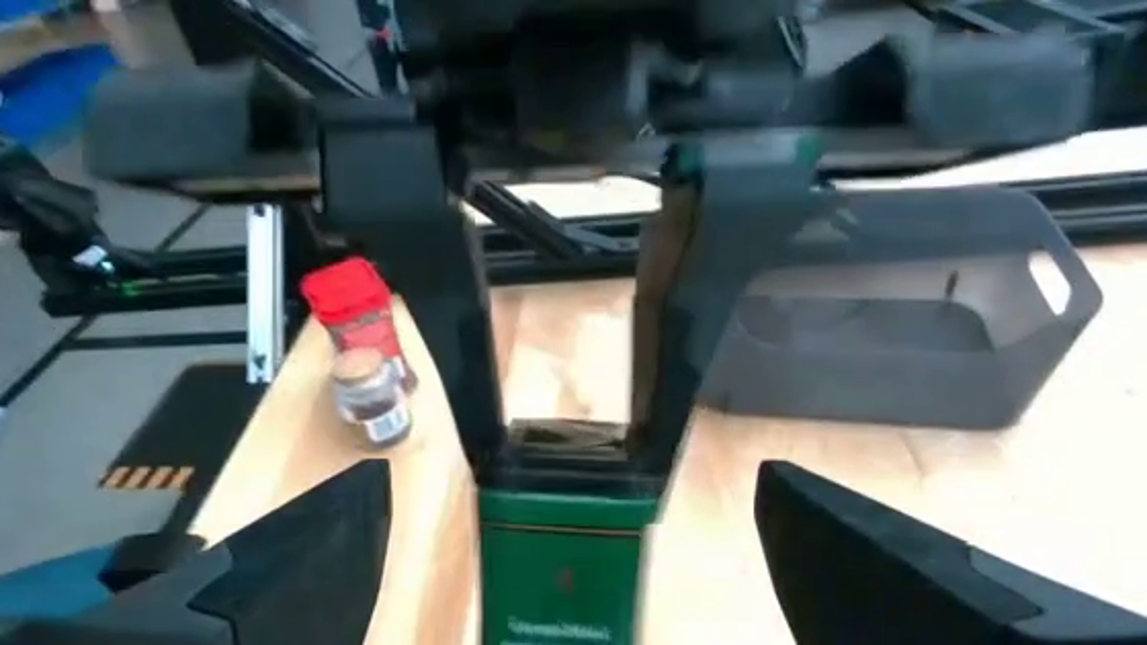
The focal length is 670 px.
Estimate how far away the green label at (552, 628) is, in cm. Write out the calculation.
True size ~ 2.7 cm
Opposite edges: (485, 628), (634, 630)
Size in pixels = sqrt((634 - 485)**2 + (630 - 628)**2) = 149 px
Depth = focal length * true size / size in pixels = 670 * 2.7 / 149 = 12.1 cm
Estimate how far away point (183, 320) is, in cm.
227.8
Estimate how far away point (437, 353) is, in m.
0.140
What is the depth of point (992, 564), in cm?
7.1
